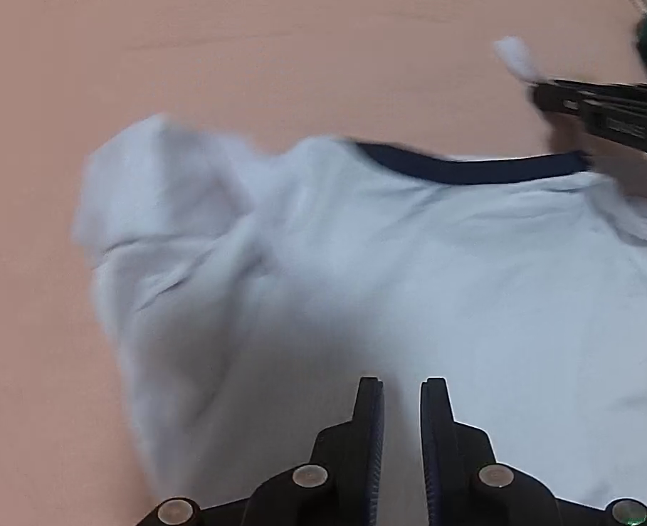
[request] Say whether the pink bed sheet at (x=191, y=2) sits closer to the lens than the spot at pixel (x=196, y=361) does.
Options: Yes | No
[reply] No
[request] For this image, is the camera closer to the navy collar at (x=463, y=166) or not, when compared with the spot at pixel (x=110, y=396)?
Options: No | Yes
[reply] No
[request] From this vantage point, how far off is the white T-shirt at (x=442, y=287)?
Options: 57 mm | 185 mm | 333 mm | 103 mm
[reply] 185 mm
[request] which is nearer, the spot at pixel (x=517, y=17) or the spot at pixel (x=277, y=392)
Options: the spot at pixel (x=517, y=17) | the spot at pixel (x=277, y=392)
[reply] the spot at pixel (x=277, y=392)
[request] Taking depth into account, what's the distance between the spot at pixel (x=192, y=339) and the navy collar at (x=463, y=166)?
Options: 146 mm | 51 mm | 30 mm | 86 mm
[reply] 146 mm
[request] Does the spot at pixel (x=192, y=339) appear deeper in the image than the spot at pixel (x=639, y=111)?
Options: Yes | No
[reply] No
